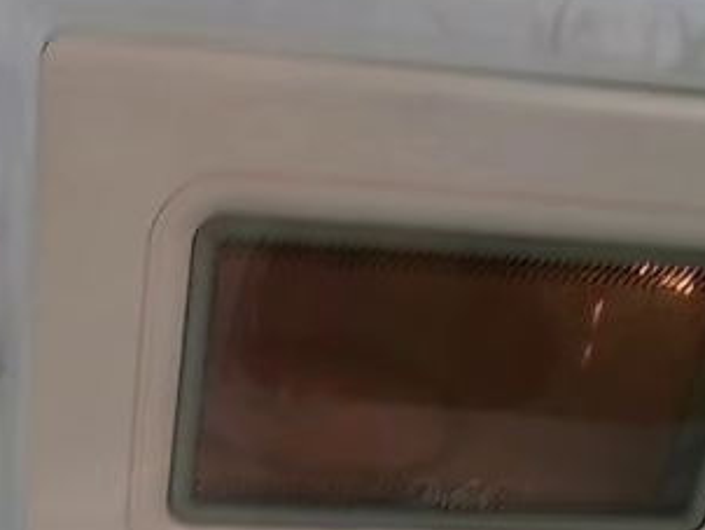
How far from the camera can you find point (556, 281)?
367mm

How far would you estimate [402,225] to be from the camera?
1.119ft

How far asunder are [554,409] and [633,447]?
43 millimetres

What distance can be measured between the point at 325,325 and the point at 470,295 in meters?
0.056

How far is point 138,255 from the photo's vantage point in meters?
0.312

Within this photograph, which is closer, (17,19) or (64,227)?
(64,227)

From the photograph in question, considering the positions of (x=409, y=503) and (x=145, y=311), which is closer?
(x=145, y=311)

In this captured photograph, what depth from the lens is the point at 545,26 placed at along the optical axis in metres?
0.759

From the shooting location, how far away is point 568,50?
2.531 ft

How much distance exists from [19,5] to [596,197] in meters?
0.437

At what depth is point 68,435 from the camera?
328 mm

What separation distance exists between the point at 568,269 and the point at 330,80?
0.394ft

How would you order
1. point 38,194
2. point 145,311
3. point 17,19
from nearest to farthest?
point 38,194, point 145,311, point 17,19

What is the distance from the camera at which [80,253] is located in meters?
0.304

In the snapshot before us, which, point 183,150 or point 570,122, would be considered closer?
point 183,150

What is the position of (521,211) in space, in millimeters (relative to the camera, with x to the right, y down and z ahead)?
(61, -19, 352)

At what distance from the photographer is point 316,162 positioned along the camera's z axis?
0.322 meters

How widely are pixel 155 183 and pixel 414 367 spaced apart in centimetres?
12.8

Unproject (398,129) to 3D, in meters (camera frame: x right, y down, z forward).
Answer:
(0.015, -0.046, 0.328)

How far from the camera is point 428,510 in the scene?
0.394 metres

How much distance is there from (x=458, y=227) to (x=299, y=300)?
63mm

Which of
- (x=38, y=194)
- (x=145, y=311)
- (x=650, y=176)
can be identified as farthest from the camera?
(x=650, y=176)

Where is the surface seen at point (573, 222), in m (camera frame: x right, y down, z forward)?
(0.080, -0.015, 0.358)
